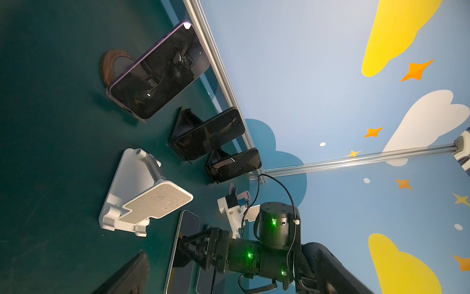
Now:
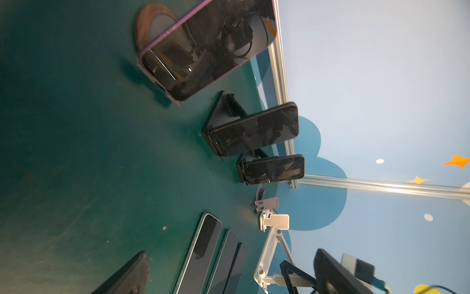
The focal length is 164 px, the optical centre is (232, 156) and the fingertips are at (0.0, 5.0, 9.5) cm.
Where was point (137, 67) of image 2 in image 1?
[108, 98]
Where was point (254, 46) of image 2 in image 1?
[196, 70]
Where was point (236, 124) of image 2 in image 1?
[192, 131]
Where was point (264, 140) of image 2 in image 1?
[219, 140]
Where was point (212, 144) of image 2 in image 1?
[179, 151]
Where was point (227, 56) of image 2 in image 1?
[176, 81]
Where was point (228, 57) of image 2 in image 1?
[177, 82]
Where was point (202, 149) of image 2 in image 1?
[171, 156]
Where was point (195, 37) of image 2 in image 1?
[151, 68]
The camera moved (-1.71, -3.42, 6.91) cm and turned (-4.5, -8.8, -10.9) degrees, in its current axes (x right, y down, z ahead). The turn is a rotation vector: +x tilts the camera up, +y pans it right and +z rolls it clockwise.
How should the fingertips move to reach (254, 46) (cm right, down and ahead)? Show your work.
Same point in image 1: (196, 70)
Lens distortion: small, but non-square pixels can throw off triangulation
Estimated depth ~ 17.6 cm
Right of the camera ~ 2.4 cm
Down from the camera ~ -11.0 cm
Offset = (right, down, depth) - fingertips = (2.4, -11.0, 17.6) - (0.0, 5.0, 9.5) = (2.4, -16.0, 8.1) cm
If I closed now, would that point be between the fingertips? no
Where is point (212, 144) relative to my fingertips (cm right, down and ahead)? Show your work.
Same point in image 1: (179, 151)
Lens distortion: small
Without the rotation = (179, 151) rotated by (4.5, 8.8, 10.9) degrees = (208, 131)
Disparity in y = 131 - 144 = -13 px
Pixels from centre = 131 - 156 = -25 px
Depth = (focal length * move down - pixels from centre * move ahead) / disparity = (164 * (-3.42) - (-25) * 6.91) / (-13) = (-560.88 - (-172.75)) / (-13) = -388.13 / (-13) = 29.9 cm
Right of the camera ~ -3.6 cm
Down from the camera ~ -2.0 cm
Offset = (right, down, depth) - fingertips = (-3.6, -2.0, 29.9) - (0.0, 5.0, 9.5) = (-3.6, -7.0, 20.4) cm
If I closed now, would that point be between the fingertips? no
